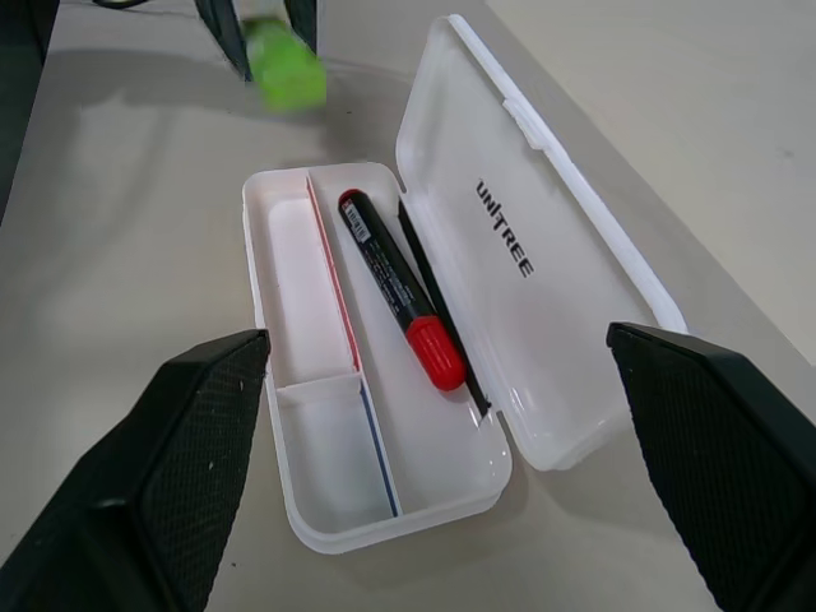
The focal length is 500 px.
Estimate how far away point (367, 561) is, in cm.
18.3
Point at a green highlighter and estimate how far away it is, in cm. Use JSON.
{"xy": [287, 73], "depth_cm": 22.8}
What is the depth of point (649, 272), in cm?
14.2
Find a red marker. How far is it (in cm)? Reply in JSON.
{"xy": [423, 330], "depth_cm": 23.0}
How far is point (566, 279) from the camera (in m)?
0.175
